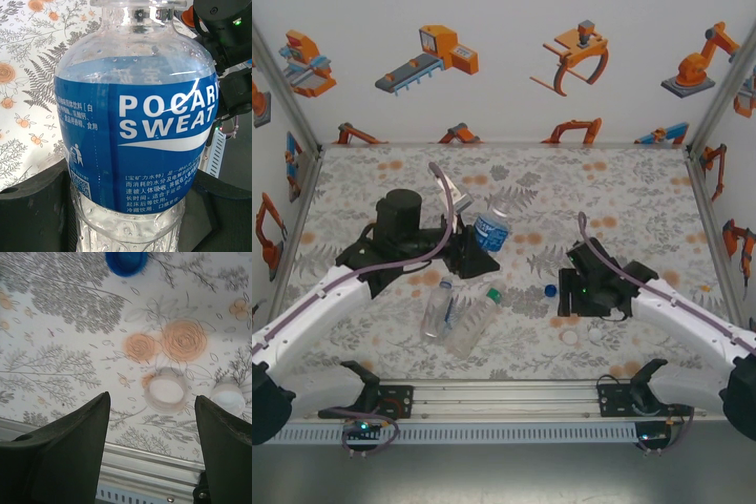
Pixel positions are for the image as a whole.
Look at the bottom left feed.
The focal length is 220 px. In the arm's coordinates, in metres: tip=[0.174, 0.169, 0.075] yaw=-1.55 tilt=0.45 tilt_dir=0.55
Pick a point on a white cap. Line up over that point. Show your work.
White cap: at (166, 390)
Going straight down, the gripper lands at: (169, 359)
Gap right in the picture ~ -0.001 m
Gap up in the picture ~ -0.030 m
Picture right, in the arm's axes = (cos(yaw), sin(yaw)) = (cos(-1.55), sin(-1.55)) = (0.021, -1.000)
Picture up, in the arm's axes = (-sin(yaw), cos(yaw)) = (1.000, 0.021)
Move = gap right * picture right + gap up * picture up = -0.001 * (0.021, -1.000) + (-0.030) * (1.000, 0.021) = (-0.030, 0.000) m
New position = tip + move = (0.174, 0.169) + (-0.030, 0.000) = (0.144, 0.169) m
Length of the move = sqrt((-0.030)**2 + 0.000**2) = 0.030 m
Lined up already (within 0.02 m)? 0.030 >= 0.02, so no
